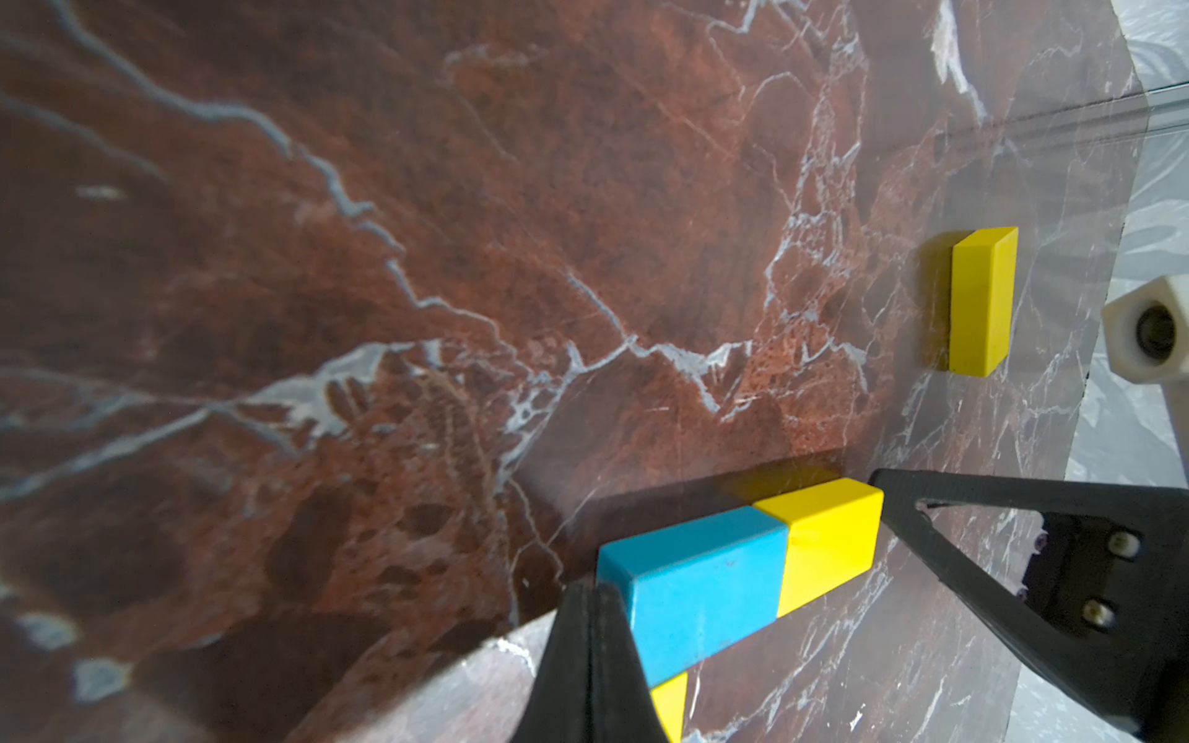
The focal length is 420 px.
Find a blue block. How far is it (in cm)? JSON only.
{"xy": [700, 574], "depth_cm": 10.3}
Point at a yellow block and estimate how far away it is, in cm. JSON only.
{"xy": [831, 514], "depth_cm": 13.3}
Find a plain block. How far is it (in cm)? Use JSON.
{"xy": [670, 692], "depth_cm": 10.8}
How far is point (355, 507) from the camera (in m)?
0.073
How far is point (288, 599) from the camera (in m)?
0.070
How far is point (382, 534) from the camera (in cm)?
7.6
